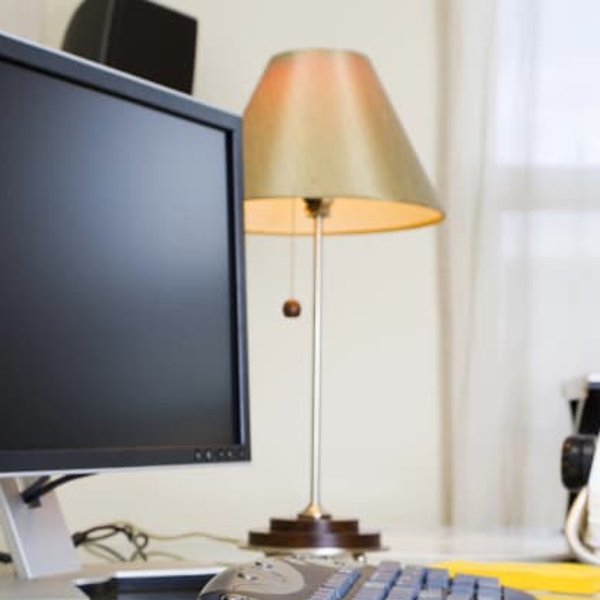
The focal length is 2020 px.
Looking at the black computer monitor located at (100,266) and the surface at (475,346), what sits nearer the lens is the black computer monitor located at (100,266).
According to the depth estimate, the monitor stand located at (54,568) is 1.6 m from the camera.
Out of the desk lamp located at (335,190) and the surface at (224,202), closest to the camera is the surface at (224,202).
